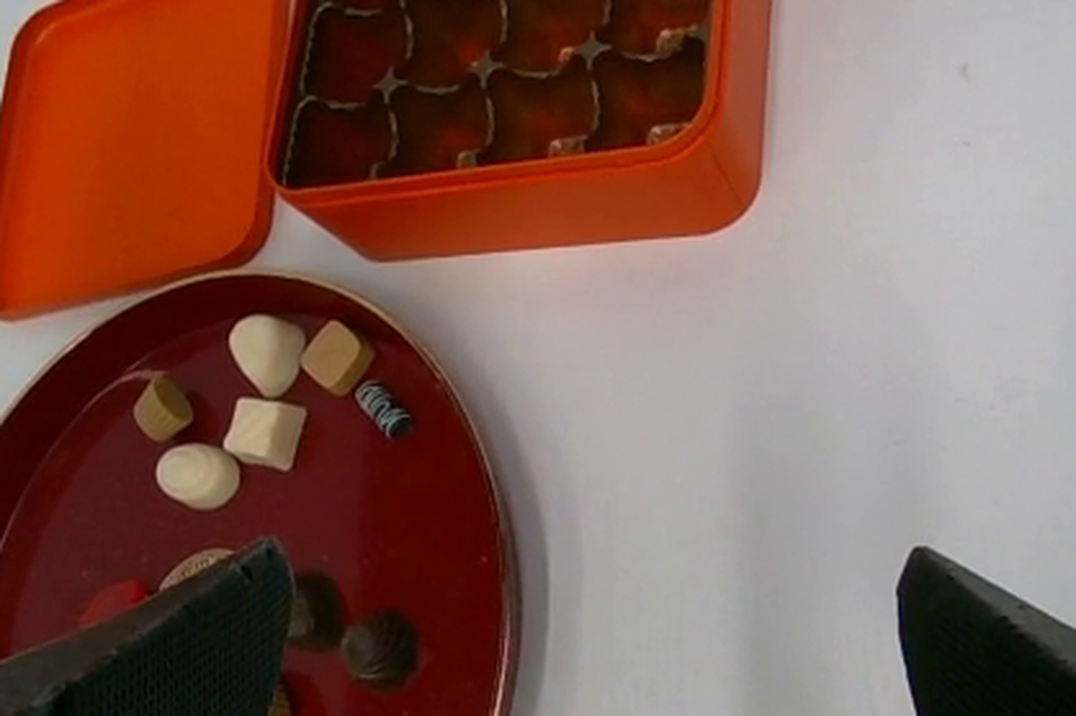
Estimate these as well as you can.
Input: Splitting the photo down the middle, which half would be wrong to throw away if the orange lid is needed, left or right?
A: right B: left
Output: B
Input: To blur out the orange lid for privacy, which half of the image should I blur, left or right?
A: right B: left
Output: B
